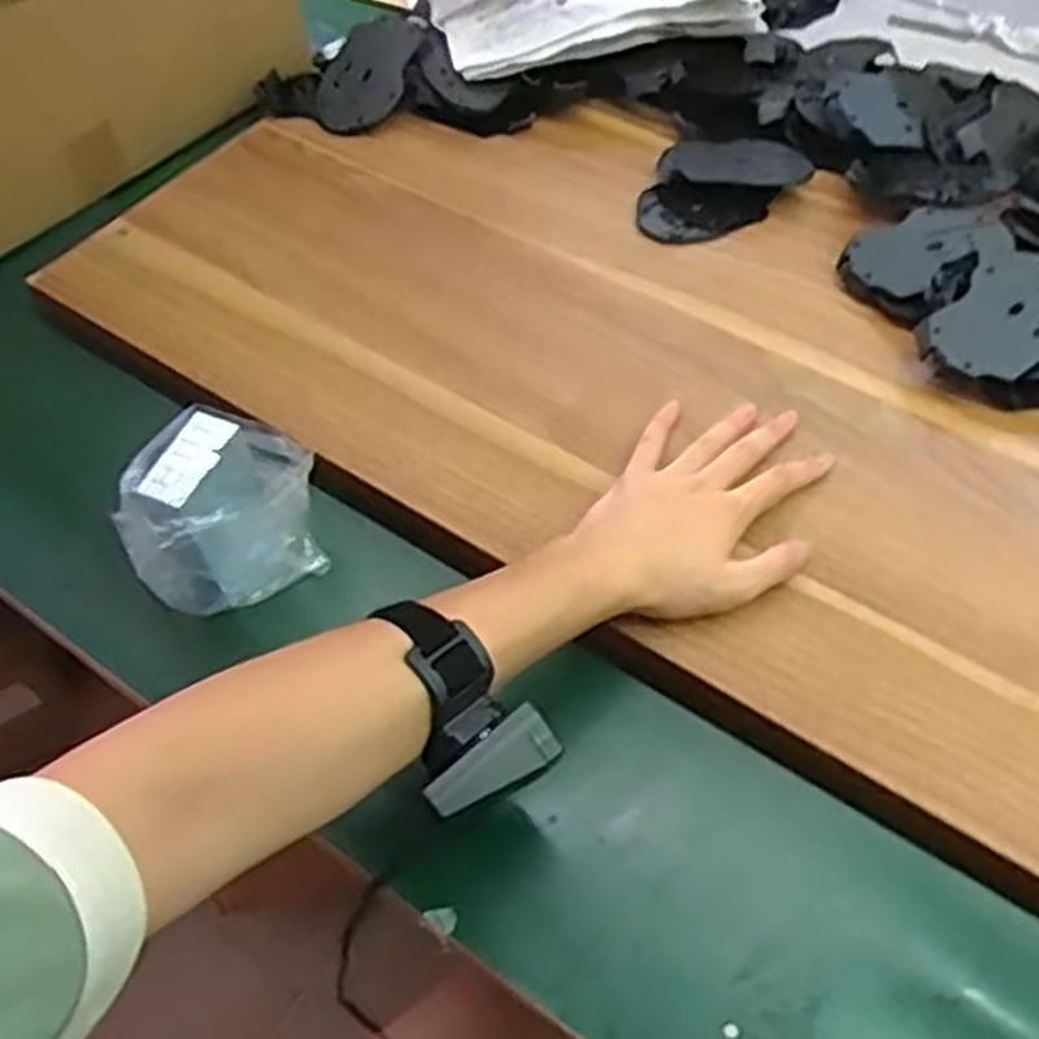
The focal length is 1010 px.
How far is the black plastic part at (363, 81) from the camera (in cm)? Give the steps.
Opposite edges: (387, 16), (344, 134)
Actual size: about 10.7 cm
Size in the image = sqrt((387 - 344)^2 + (134 - 16)^2) = 126 px
Depth = focal length * actual size / size in the image = 1010 * 10.7 / 126 = 85.8 cm
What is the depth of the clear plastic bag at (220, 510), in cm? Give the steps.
Opposite edges: (113, 511), (310, 510)
Actual size: about 11.4 cm
Size in the image = sqrt((310 - 113)^2 + (511 - 510)^2) = 197 px
Depth = focal length * actual size / size in the image = 1010 * 11.4 / 197 = 58.4 cm
